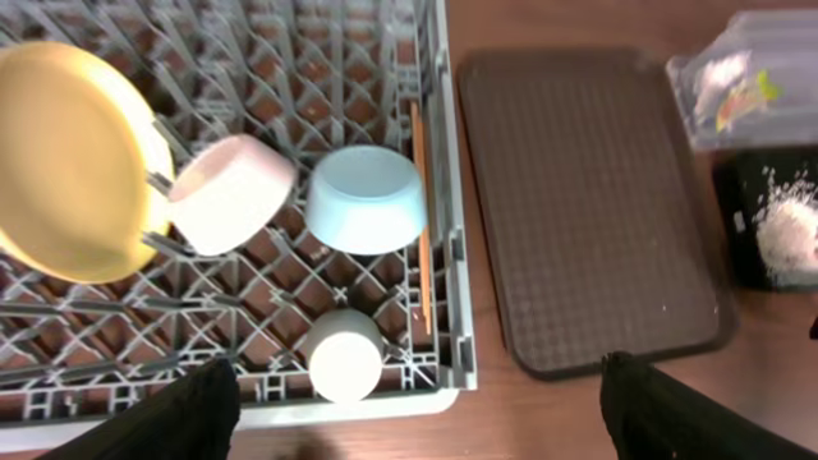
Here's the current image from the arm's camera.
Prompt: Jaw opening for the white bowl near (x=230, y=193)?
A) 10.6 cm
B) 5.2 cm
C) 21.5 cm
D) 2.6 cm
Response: A) 10.6 cm

